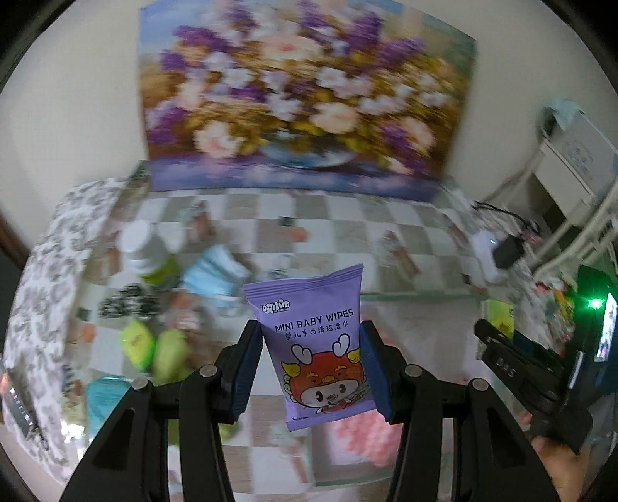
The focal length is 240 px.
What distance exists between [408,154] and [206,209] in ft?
1.29

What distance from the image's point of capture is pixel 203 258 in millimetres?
315

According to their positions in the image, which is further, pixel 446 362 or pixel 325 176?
pixel 325 176

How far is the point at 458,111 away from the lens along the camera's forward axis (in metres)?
0.32

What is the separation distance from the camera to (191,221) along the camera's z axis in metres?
0.38

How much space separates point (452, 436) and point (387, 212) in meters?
0.41

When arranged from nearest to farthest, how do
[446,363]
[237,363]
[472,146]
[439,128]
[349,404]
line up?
[237,363]
[349,404]
[446,363]
[439,128]
[472,146]

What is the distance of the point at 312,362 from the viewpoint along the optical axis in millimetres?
112

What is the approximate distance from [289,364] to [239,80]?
0.40 m

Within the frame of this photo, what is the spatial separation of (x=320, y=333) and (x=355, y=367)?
0.03 meters

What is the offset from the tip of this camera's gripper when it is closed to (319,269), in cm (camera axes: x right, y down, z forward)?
(1.7, -2.8, 21.9)

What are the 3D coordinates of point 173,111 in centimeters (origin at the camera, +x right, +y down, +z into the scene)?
(-23.3, -26.8, 29.8)

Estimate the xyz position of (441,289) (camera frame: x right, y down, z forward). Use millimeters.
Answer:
(227, 41, 354)

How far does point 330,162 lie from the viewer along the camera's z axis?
0.41 metres

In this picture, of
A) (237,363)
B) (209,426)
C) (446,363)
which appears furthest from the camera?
(446,363)

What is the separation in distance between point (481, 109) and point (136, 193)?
0.79m

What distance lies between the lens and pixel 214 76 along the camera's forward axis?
0.27m

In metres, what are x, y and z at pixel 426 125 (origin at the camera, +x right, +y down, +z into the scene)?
(0.224, -0.263, 0.348)

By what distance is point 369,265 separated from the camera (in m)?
0.36

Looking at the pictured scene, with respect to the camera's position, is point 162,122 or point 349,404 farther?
point 162,122

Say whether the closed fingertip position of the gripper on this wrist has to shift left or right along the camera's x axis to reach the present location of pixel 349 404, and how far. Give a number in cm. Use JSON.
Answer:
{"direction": "right", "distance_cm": 2.4}

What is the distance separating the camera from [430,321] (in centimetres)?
31.8

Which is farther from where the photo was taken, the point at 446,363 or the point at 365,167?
the point at 365,167

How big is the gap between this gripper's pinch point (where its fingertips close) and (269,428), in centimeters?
19.2

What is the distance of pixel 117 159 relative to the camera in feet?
1.32

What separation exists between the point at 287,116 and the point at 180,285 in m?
0.32

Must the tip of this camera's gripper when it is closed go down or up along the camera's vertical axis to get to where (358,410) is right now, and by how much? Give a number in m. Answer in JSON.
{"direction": "down", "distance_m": 0.052}
